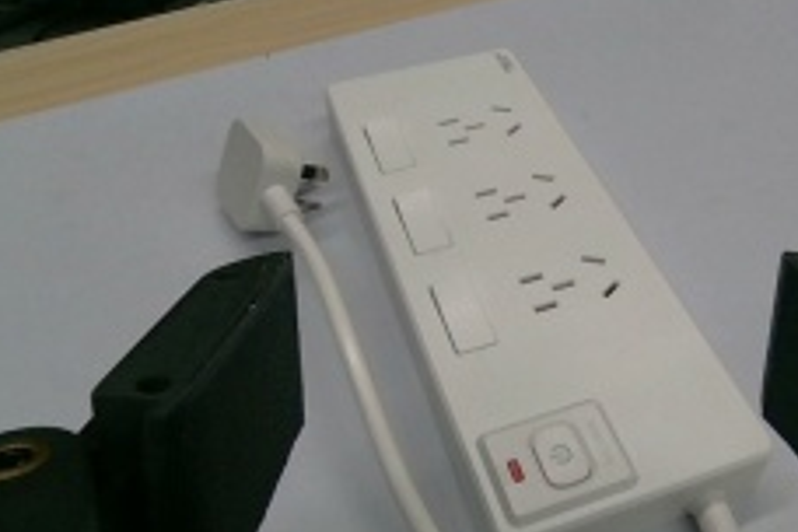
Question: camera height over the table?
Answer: 22.1 cm

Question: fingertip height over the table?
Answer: 13.2 cm

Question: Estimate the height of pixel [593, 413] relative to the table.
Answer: 2.6 cm

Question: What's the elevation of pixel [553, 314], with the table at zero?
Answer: 2.4 cm

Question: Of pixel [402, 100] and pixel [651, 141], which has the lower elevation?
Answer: pixel [651, 141]

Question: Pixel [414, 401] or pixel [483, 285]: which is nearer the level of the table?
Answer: pixel [414, 401]

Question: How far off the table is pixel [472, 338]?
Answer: 2.4 cm

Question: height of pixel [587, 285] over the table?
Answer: 2.4 cm

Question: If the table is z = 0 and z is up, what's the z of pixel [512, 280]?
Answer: 2.4 cm

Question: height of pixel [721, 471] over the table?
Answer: 2.3 cm

